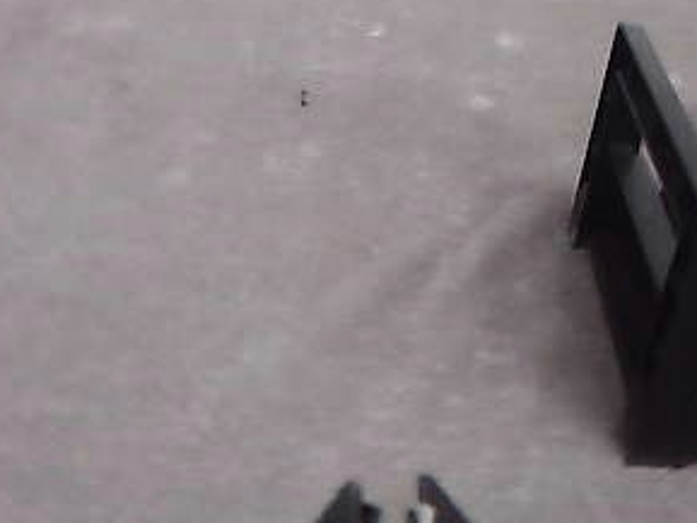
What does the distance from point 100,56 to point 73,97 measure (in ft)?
0.146

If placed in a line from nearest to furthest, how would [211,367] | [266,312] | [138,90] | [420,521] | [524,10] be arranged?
[420,521] → [211,367] → [266,312] → [138,90] → [524,10]

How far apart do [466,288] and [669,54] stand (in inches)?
9.82

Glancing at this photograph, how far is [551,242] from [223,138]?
0.451ft

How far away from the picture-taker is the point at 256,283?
0.355m

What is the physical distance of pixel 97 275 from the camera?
1.158 feet

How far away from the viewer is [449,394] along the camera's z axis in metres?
0.316

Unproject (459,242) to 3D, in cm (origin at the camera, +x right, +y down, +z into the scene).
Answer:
(3.9, -0.7, 38.5)

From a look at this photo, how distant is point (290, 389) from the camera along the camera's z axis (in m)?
0.313

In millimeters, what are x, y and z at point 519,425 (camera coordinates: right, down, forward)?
(48, 46, 306)

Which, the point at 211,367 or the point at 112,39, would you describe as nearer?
the point at 211,367

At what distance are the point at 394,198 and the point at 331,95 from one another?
8.9cm

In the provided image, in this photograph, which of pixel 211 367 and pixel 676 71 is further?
pixel 676 71

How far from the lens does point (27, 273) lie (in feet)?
1.154

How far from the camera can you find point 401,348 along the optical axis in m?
0.332

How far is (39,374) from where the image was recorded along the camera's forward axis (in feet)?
1.020

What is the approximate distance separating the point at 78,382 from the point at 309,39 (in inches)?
10.45

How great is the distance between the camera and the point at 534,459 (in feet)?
0.972

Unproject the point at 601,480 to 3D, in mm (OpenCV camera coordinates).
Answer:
(68, 59, 291)

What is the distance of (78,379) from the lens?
1.020 ft

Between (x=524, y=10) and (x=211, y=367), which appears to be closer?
(x=211, y=367)

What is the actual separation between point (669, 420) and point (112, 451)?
147mm

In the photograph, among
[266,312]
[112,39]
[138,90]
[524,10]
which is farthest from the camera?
[524,10]
